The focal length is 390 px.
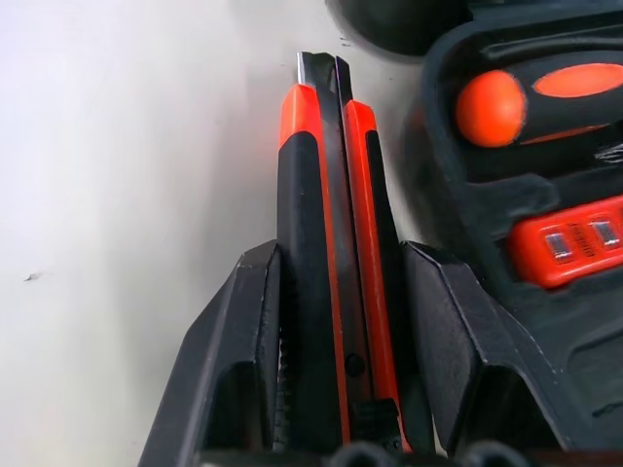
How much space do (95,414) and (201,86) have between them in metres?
0.097

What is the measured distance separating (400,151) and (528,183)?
39 mm

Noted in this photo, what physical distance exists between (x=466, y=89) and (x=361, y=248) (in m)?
0.067

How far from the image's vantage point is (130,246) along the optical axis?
0.102 meters

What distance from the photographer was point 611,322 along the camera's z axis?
3.71 inches

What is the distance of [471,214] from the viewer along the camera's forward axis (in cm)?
10.1

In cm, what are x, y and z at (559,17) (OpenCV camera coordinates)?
(7.5, -6.5, 11.4)

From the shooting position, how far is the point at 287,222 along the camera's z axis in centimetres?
8.9

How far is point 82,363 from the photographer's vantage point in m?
0.091

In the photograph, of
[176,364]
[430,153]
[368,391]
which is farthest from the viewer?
[430,153]

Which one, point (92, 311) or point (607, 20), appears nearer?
point (92, 311)

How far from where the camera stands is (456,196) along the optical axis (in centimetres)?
10.3

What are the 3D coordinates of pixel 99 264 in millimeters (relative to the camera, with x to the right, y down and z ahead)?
(-55, 8, 99)

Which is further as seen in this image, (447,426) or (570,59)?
(570,59)

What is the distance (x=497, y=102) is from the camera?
11.5cm

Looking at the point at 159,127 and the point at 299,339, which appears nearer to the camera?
the point at 299,339

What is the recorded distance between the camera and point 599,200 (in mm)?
107

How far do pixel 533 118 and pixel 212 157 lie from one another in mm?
99

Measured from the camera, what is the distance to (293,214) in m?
0.088

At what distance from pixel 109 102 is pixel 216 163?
4.0 cm

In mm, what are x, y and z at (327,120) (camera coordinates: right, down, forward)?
(4, -31, 105)

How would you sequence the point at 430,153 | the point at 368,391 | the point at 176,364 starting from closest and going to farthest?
the point at 176,364 → the point at 368,391 → the point at 430,153
